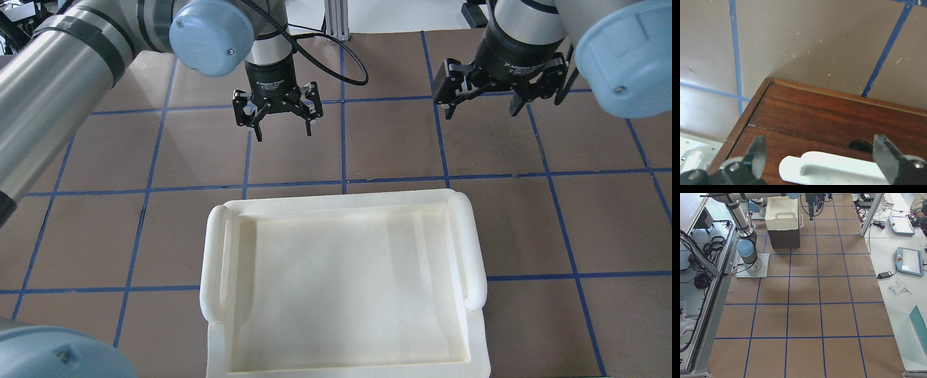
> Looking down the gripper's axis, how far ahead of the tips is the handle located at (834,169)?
Still 1.4 cm.
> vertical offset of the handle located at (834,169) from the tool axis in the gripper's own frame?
Move 4.3 cm down.
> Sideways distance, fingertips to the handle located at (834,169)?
It comes to 1.6 cm to the right.
